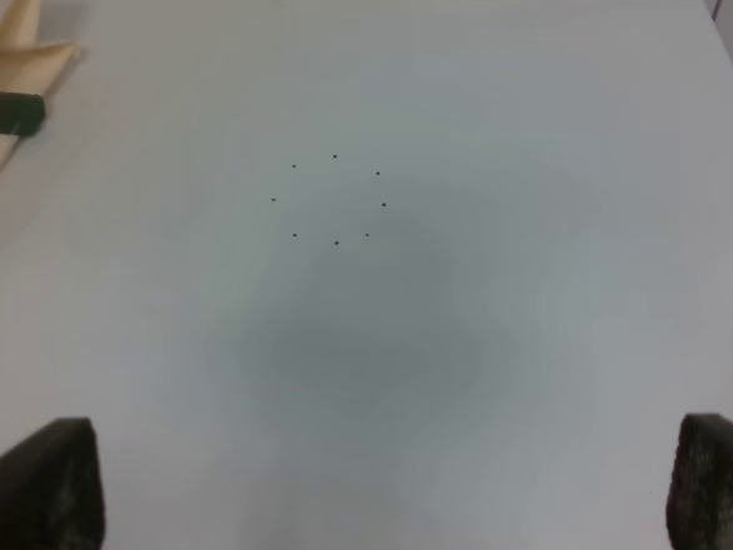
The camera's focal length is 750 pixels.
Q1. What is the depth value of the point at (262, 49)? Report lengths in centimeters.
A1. 64.3 centimeters

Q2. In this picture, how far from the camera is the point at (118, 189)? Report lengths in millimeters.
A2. 534 millimeters

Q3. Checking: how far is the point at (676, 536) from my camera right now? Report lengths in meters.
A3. 0.120 meters

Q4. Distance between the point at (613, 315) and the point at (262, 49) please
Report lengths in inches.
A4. 14.7 inches

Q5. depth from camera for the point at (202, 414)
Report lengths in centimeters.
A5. 41.2 centimeters

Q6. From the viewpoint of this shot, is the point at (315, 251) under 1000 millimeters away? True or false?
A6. True

